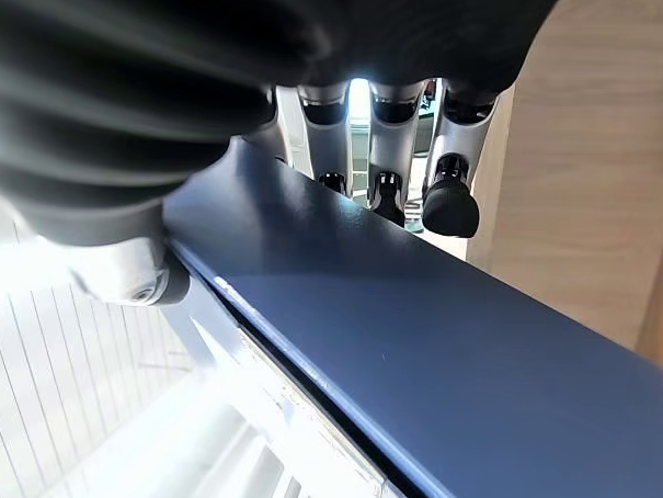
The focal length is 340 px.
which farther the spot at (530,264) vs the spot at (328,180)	the spot at (530,264)
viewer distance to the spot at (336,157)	5 in
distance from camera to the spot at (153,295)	4 in
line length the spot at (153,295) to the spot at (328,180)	3 in
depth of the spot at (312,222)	4 in
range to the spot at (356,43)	3 in
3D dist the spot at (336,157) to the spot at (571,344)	4 in
